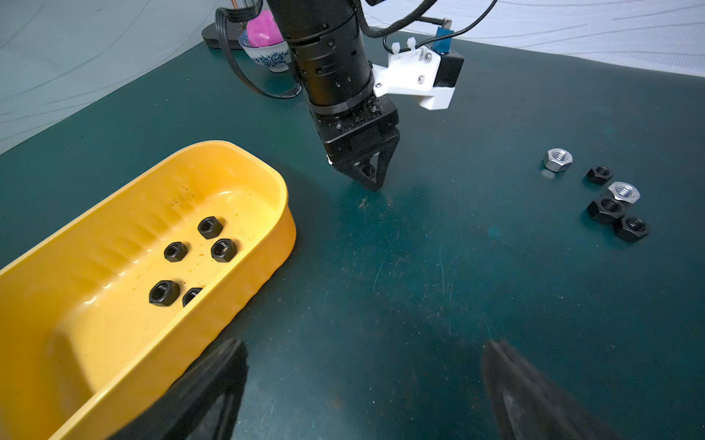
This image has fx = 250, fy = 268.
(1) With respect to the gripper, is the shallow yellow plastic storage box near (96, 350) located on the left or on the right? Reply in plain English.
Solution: The shallow yellow plastic storage box near (96, 350) lies to the gripper's left.
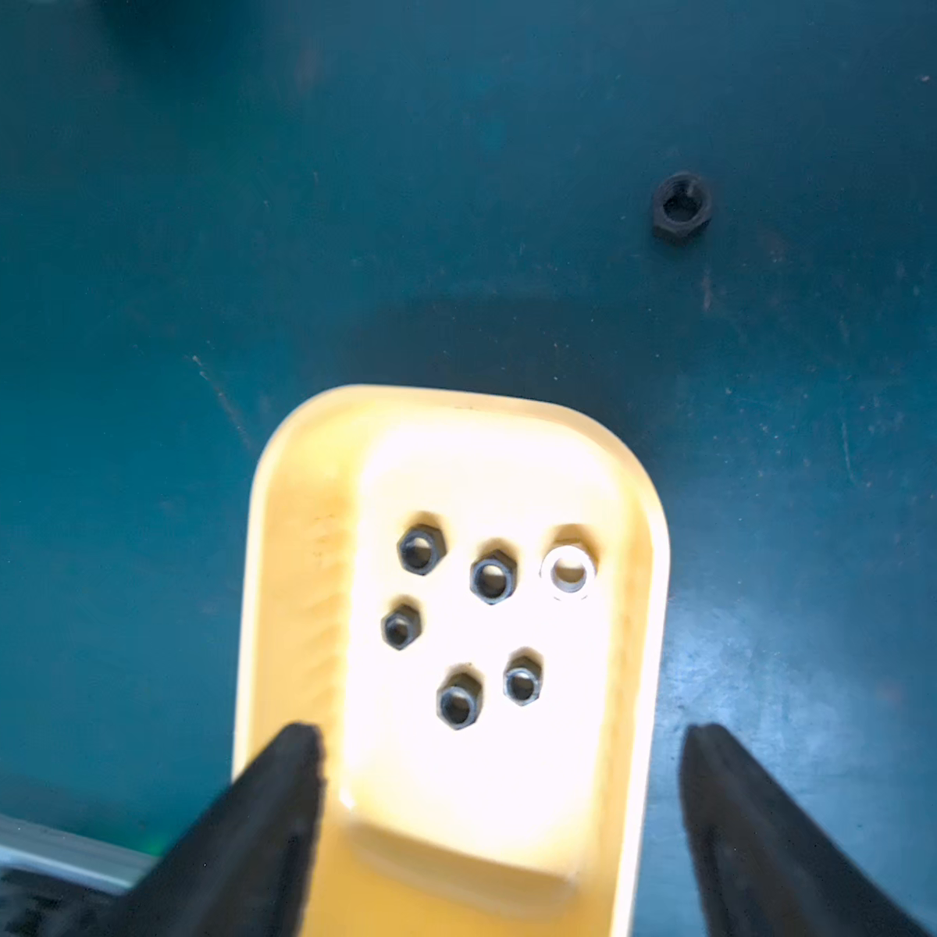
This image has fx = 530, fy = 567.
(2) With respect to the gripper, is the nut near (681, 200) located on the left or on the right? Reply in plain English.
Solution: The nut near (681, 200) lies to the gripper's right.
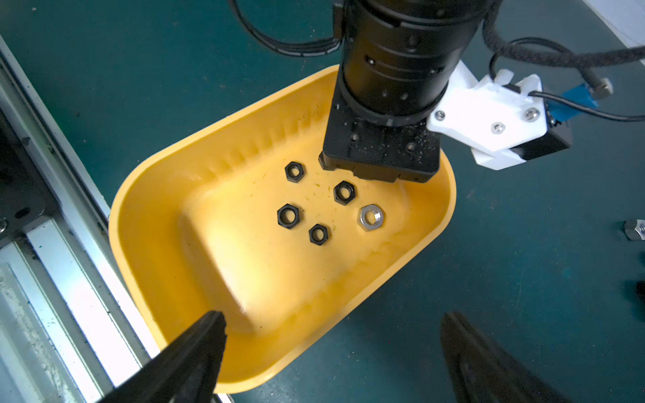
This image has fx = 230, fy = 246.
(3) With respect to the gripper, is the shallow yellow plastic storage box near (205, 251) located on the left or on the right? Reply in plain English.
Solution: The shallow yellow plastic storage box near (205, 251) lies to the gripper's left.
